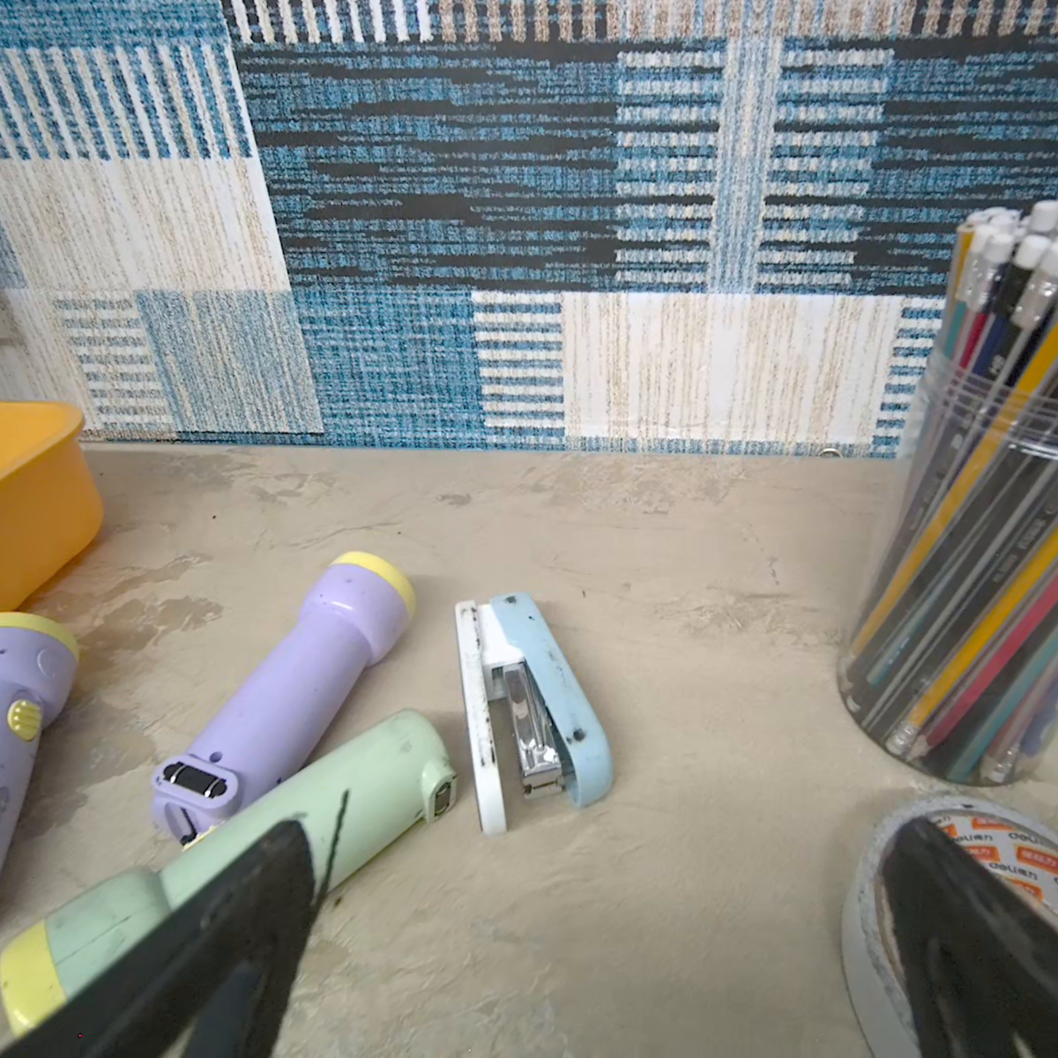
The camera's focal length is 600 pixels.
If a laser dot intended for the lilac flashlight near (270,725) fell on the tape roll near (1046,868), would the dot be off to the right or left of where it should be?
[A] right
[B] left
Answer:
A
To make the tape roll bump the lilac flashlight by a sideways shove, should the shove go leftward or rightward, as the camera sees it?
[A] leftward
[B] rightward
Answer:
A
